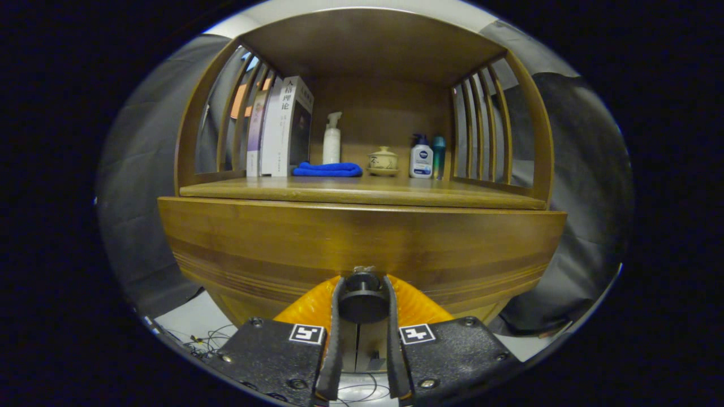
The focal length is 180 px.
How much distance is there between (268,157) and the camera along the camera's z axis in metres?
0.322

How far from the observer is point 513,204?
160mm

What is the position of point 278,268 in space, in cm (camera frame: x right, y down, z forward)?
(-8.4, 6.7, 14.7)

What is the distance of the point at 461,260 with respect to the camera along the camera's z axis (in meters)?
0.154

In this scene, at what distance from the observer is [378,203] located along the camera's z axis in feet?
0.509

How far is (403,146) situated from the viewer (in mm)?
483

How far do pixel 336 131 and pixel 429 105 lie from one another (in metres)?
0.296

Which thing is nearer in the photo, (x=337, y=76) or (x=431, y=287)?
(x=431, y=287)

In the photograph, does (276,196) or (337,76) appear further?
(337,76)

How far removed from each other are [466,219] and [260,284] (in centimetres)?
21.7

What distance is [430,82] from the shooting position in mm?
411

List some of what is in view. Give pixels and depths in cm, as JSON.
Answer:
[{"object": "white pump bottle", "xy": [331, 139], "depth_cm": 42.8}, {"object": "wooden countertop", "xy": [396, 195], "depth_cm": 15.6}, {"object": "small lidded ceramic pot", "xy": [383, 160], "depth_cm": 41.5}, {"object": "round dark knob", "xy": [362, 298], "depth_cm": 10.0}, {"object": "teal bottle", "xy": [439, 154], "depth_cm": 46.7}, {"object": "folded blue cloth", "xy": [328, 169], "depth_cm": 35.2}]

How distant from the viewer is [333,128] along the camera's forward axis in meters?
0.425

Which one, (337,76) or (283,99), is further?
(337,76)

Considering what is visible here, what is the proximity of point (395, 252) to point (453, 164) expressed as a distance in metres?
0.441

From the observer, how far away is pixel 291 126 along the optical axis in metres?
0.315

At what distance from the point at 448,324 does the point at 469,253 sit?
0.372 feet

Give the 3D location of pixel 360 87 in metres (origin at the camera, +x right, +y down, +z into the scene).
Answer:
(-0.020, -0.409, 0.431)
